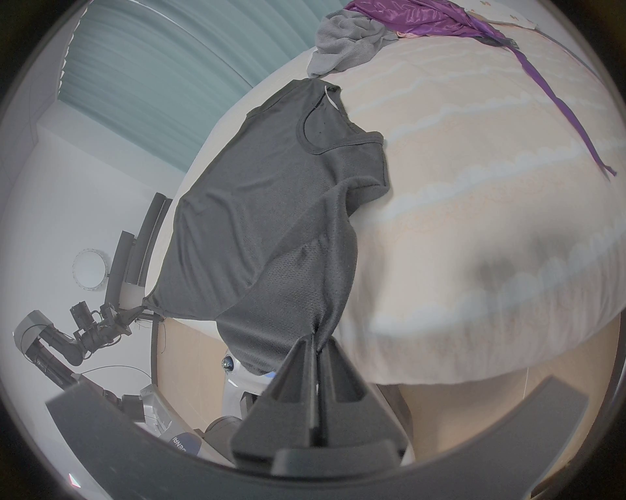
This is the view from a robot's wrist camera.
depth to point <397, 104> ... 13.7 centimeters.
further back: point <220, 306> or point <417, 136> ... Point <220, 306>.
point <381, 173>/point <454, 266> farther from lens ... Point <381, 173>.
